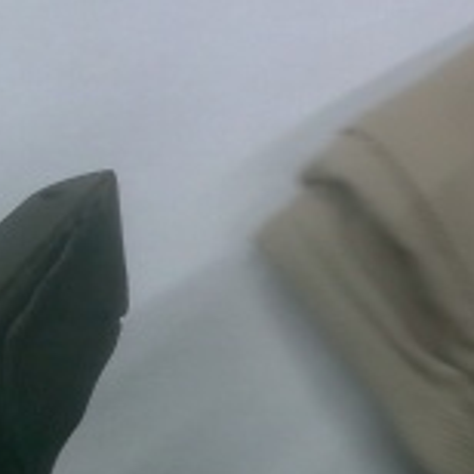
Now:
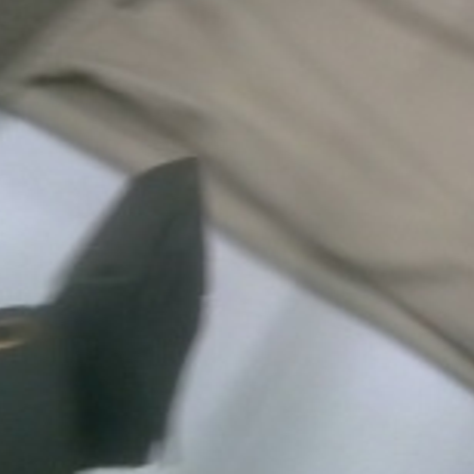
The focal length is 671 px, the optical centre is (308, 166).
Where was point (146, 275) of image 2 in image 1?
on the gripper
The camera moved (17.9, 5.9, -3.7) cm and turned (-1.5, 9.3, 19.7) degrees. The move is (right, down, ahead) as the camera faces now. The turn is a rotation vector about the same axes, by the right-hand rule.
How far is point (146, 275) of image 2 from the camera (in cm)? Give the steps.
In image 1: it moves with the camera, so can't triangulate
Depth ≈ 7.2 cm
